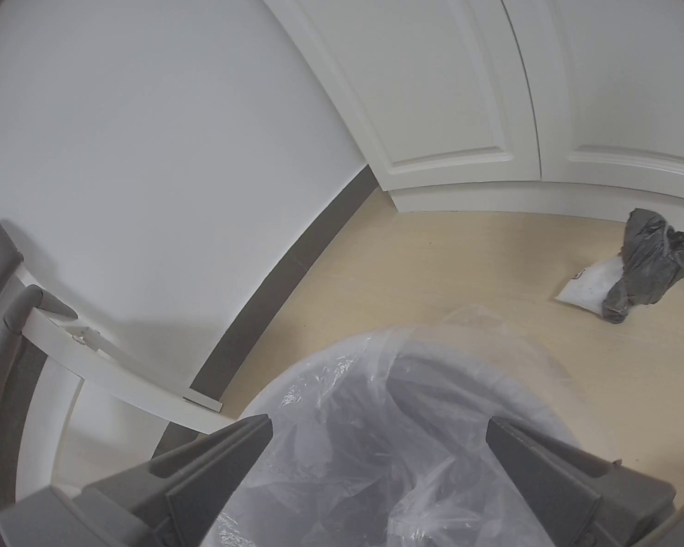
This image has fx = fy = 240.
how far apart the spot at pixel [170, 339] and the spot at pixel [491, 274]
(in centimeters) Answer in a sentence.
The segment joining the spot at pixel [170, 339] and the spot at pixel [491, 274] has a length of 73.3 centimetres.
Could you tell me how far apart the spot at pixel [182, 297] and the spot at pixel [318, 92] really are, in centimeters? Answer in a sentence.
A straight line from the spot at pixel [182, 297] to the spot at pixel [318, 92] would be 74.3 centimetres long.
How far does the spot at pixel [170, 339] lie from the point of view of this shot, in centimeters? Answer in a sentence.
Looking through the camera, the spot at pixel [170, 339] is about 51.6 centimetres away.
